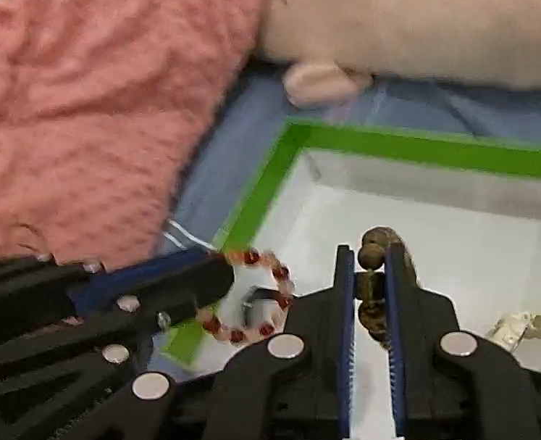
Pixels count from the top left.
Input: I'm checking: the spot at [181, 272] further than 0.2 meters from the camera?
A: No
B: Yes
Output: A
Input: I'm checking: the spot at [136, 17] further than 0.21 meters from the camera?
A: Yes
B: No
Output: A
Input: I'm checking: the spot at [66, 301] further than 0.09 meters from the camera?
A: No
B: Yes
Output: B
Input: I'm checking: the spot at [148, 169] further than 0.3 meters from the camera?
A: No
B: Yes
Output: B
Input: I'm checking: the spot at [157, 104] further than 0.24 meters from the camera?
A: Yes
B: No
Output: A
